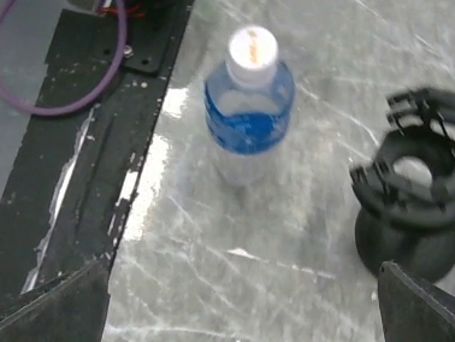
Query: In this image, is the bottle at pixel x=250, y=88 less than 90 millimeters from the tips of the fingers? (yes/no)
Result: no
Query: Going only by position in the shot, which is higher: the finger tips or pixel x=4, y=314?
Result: the finger tips
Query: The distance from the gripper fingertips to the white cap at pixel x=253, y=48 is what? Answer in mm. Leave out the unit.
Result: 175
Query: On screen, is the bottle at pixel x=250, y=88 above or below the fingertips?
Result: above
